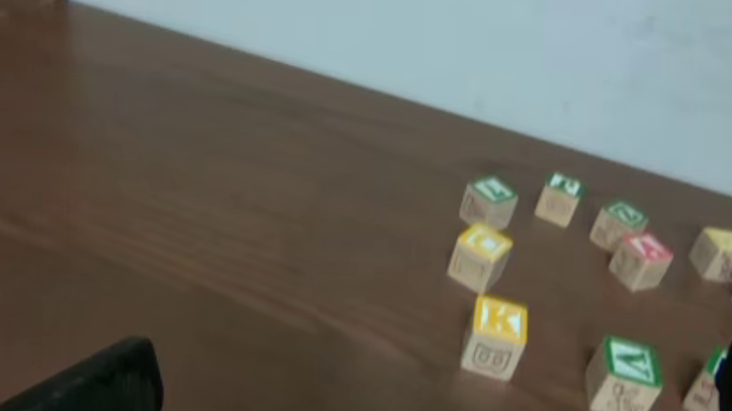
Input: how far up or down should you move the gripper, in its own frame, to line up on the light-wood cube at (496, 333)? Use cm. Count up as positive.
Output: -14.9
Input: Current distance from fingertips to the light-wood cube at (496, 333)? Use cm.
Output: 23.0
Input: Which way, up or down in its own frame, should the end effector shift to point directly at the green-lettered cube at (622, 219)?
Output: down
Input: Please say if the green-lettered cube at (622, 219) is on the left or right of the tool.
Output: right
